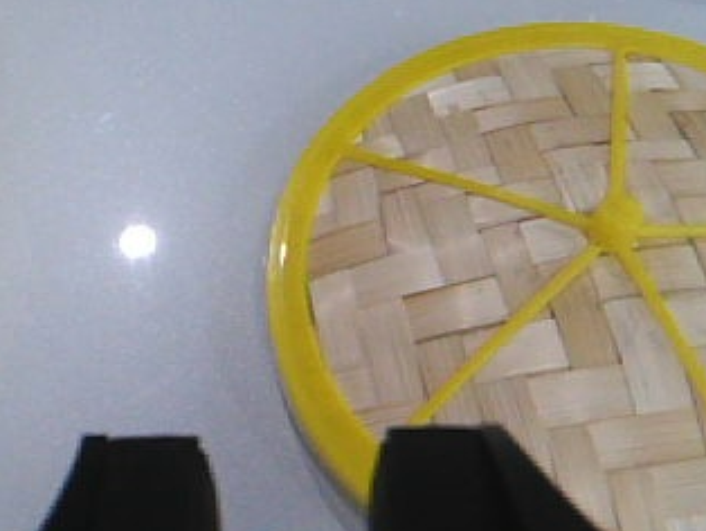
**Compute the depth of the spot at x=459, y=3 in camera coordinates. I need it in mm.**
Somewhere near 459 mm.

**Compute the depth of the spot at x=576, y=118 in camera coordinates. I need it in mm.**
That's 389 mm.

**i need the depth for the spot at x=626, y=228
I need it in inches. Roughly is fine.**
Estimated at 14 in.

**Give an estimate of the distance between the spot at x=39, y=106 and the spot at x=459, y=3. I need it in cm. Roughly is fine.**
18 cm or so.

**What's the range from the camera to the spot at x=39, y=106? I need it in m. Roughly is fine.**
0.43 m.

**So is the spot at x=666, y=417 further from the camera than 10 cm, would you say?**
yes

